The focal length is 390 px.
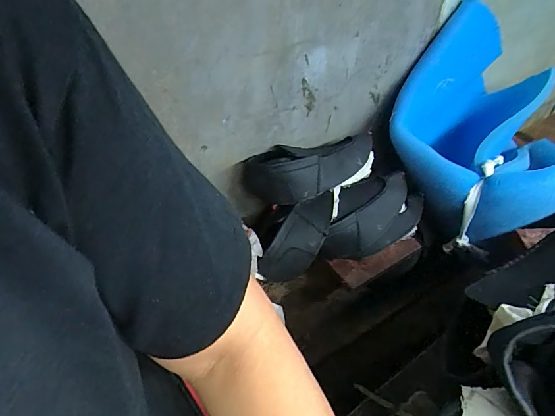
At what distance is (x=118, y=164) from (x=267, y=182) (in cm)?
59.5

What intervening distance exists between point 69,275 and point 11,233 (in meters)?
0.03

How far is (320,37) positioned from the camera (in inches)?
27.80

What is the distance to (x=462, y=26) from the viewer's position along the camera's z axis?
837 millimetres

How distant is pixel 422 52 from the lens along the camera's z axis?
0.86 meters

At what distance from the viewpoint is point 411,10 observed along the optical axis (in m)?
0.78

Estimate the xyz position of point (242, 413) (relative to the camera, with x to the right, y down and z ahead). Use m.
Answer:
(-0.023, 0.134, 0.253)

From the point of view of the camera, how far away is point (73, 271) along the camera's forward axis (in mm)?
139

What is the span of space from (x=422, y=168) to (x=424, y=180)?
0.03 meters

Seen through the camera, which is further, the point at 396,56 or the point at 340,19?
the point at 396,56

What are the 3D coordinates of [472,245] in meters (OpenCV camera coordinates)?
(0.394, 0.077, 0.784)

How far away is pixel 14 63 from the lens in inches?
4.71

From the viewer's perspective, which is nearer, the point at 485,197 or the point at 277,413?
the point at 277,413

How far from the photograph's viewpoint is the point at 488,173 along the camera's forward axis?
28.63 inches

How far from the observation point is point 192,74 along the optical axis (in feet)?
1.99

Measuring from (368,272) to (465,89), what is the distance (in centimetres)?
55.1

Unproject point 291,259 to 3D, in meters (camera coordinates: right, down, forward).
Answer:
(0.027, 0.094, 0.717)

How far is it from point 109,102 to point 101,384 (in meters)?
0.11

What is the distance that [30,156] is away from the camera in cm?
12.4

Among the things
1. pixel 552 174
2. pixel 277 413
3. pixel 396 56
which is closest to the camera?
pixel 277 413

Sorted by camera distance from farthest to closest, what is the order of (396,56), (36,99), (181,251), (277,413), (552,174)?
(396,56), (552,174), (277,413), (181,251), (36,99)

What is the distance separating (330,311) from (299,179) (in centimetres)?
29.8
